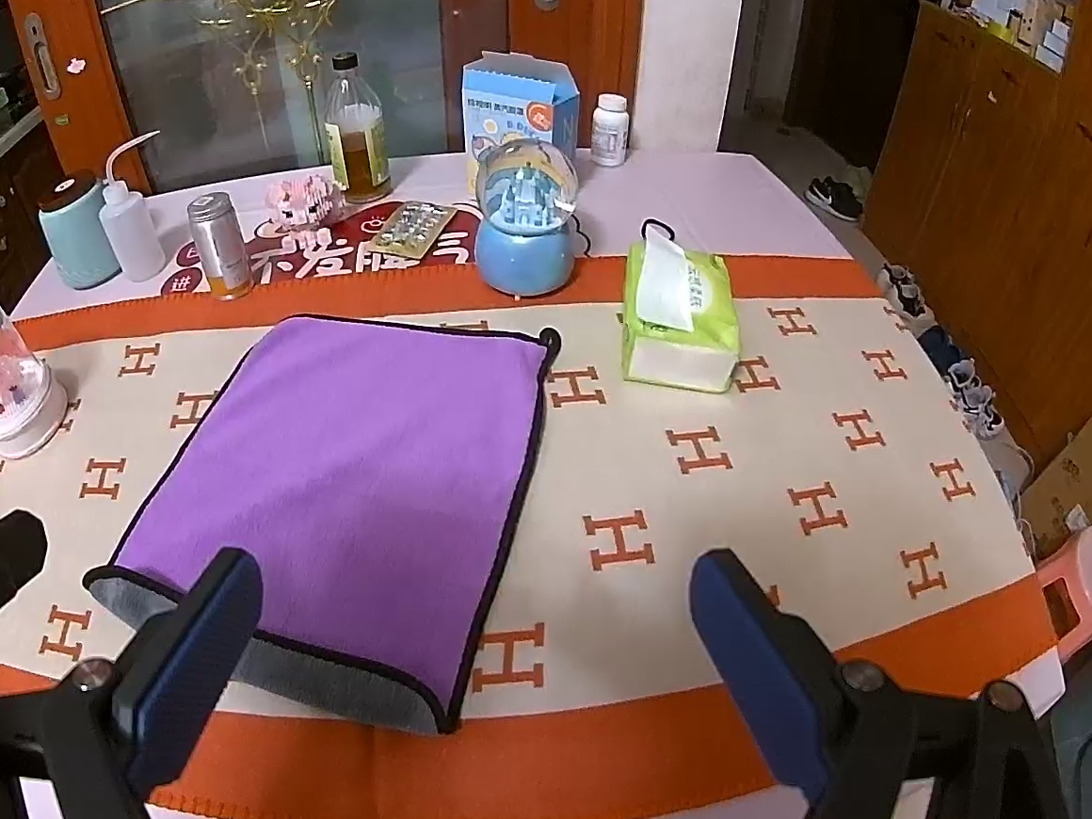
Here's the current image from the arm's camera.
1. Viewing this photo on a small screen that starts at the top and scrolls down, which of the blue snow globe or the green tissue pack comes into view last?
The green tissue pack
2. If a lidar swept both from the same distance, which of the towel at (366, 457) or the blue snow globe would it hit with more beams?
The towel
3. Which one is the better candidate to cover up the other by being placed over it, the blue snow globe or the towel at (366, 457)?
The towel
